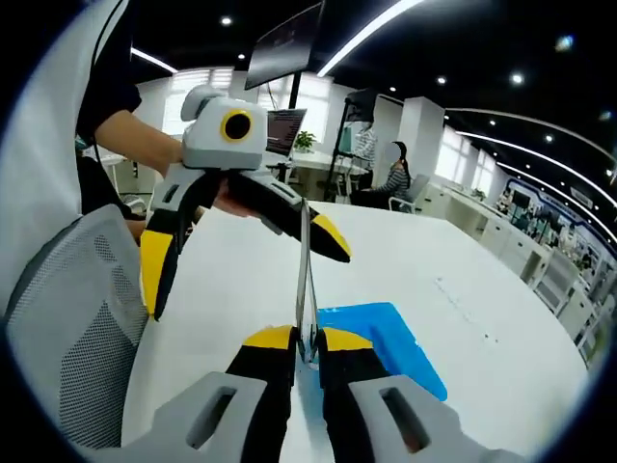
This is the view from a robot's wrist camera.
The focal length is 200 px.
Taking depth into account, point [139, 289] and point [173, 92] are 487.5 cm apart.
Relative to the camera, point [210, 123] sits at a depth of 13.2 cm.
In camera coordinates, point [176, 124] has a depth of 321.5 cm.
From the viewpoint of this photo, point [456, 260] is 54.6 cm away.
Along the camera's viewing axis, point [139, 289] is 23.1 cm out.
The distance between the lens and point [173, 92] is 279.9 cm.
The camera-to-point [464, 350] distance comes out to 23.8 cm.
